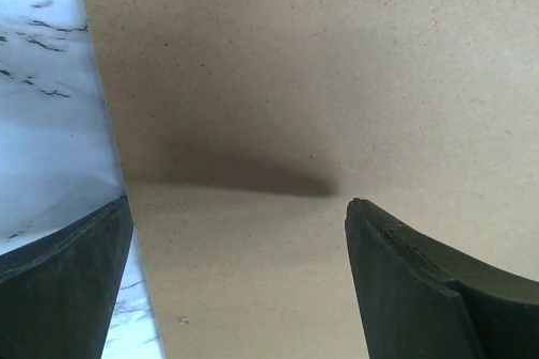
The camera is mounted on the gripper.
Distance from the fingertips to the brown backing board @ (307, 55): six centimetres.
